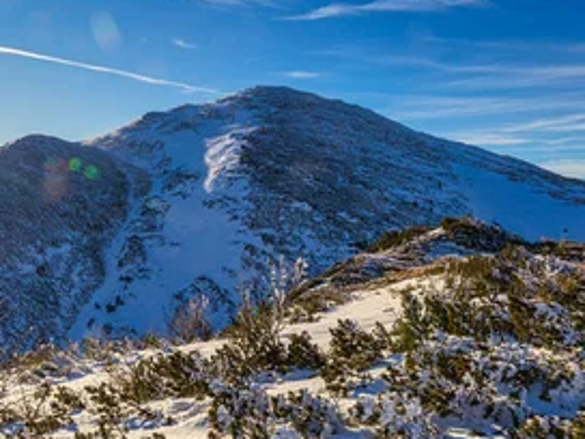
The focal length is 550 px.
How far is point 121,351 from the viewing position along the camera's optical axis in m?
13.6

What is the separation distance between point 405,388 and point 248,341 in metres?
4.02

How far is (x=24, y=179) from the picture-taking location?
4027cm

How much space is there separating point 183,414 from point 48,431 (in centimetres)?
204

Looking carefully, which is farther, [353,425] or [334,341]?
[334,341]

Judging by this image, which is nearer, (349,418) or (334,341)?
(349,418)

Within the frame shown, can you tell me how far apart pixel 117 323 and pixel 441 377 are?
2211cm

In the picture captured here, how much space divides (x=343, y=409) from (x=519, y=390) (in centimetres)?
223

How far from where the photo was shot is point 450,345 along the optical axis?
329 inches

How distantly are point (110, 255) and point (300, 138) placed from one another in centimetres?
3708

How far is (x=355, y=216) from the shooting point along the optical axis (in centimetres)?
4486

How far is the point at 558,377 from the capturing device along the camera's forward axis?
7302 millimetres

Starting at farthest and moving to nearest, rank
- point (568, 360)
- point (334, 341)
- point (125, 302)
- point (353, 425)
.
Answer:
point (125, 302) > point (334, 341) > point (568, 360) > point (353, 425)

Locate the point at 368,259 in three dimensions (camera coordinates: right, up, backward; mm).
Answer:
(3361, -1883, -25322)

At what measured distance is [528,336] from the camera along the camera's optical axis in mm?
9349

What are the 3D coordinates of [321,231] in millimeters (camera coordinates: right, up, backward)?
(1907, -955, -39855)

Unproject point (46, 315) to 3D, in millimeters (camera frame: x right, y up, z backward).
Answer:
(-12076, -4703, -25604)

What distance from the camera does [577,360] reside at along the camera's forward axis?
26.0 ft

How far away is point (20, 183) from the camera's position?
127 feet

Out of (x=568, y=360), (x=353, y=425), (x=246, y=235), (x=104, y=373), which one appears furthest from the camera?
(x=246, y=235)

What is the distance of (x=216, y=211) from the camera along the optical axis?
136 ft

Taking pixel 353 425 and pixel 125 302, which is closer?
pixel 353 425

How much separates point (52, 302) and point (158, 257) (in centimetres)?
832
